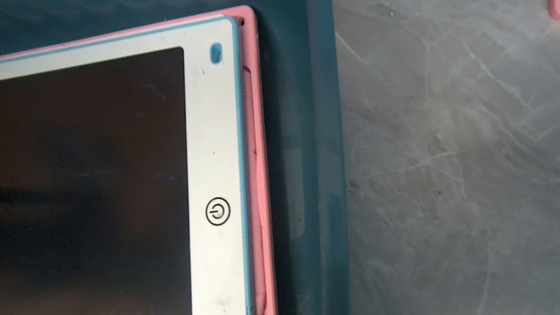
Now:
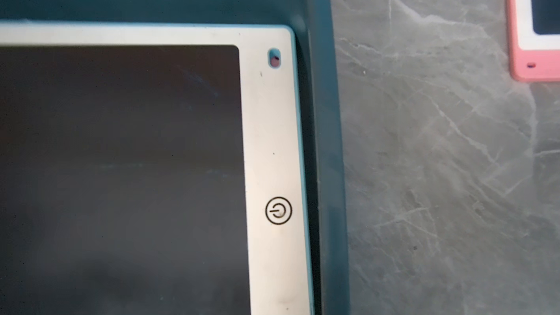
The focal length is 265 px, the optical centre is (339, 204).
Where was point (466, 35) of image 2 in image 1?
out of view
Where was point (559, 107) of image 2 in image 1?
out of view
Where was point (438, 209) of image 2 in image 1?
[465, 154]
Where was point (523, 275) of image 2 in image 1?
[552, 222]
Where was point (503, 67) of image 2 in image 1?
[541, 5]
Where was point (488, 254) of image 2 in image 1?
[516, 200]
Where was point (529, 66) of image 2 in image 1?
out of view
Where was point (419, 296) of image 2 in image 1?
[442, 241]
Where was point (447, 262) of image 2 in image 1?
[472, 208]
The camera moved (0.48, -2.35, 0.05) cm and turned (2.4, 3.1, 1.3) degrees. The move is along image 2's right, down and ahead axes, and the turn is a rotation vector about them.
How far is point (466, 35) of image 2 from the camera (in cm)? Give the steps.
Match in image 1: out of view, so can't triangulate
Estimated depth ≈ 16.0 cm
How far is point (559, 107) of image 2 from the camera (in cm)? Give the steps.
Match in image 1: out of view, so can't triangulate
Estimated depth ≈ 15.3 cm
